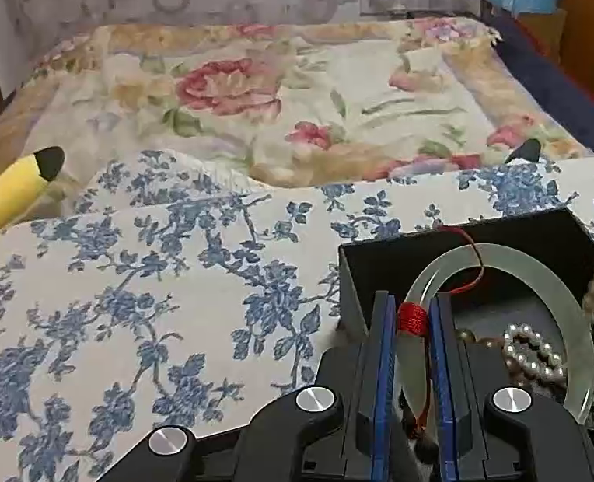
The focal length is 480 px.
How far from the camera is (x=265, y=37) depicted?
1259 mm

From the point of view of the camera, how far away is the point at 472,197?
0.325m

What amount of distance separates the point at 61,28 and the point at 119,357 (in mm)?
2076

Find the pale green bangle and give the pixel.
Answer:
(569, 304)

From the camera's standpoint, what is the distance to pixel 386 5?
6.395ft

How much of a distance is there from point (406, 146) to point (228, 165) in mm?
326

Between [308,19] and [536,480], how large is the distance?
2161 mm

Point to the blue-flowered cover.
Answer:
(118,326)

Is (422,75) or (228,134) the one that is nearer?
(228,134)

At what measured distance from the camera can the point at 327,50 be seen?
1186 millimetres

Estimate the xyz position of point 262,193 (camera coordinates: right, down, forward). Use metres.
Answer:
(-0.025, -0.032, 0.337)

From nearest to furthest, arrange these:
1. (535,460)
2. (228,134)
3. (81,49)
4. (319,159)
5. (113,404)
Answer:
(535,460), (113,404), (319,159), (228,134), (81,49)

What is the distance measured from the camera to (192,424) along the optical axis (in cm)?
22.3

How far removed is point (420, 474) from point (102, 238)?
0.839 ft

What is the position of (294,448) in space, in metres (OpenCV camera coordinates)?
(-0.002, 0.034, 0.074)

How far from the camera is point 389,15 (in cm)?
198.2

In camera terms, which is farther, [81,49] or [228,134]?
[81,49]

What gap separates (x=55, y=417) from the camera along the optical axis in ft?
0.734

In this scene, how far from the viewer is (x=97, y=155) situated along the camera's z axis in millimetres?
839
